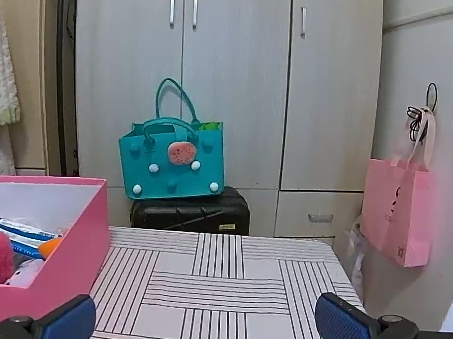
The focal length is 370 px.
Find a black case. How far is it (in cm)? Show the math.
Location: (190, 213)
Endpoints: (132, 204), (250, 211)
Apparent size = √((250 − 132)² + (211 − 204)²) = 118 px
True size ≈ 35.9 cm
Distance = focal length × true size ÷ apparent size = 370 × 35.9 ÷ 118 = 112.6 cm
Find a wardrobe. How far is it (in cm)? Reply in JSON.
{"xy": [234, 22], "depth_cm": 109.0}
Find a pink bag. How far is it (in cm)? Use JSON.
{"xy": [396, 210], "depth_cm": 97.0}
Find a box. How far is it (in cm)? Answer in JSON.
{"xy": [70, 235], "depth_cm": 37.4}
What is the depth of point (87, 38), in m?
1.083
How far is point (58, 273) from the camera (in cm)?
33.9
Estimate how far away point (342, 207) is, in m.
1.367
